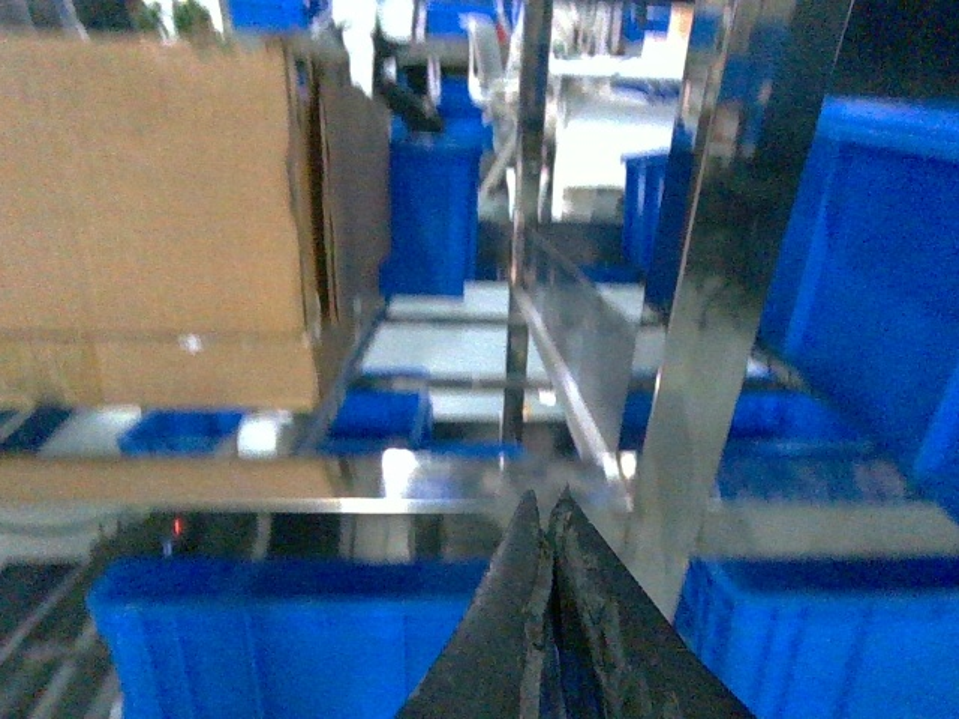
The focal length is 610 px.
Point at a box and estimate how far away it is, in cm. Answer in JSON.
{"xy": [185, 180], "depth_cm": 31.5}
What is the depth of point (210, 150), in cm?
31.2
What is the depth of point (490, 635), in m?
0.067
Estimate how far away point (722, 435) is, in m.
0.315
